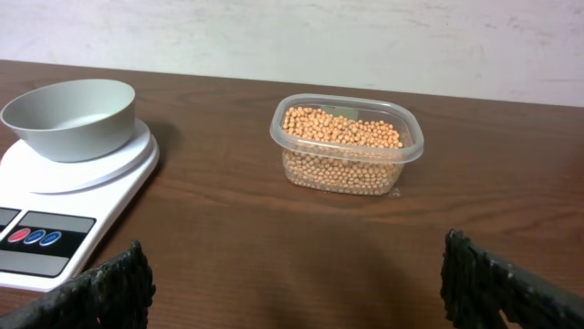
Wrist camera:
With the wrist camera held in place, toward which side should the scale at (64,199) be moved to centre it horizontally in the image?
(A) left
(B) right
B
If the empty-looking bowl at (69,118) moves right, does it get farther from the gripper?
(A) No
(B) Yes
A
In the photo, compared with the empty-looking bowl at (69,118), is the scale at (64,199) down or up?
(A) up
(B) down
B
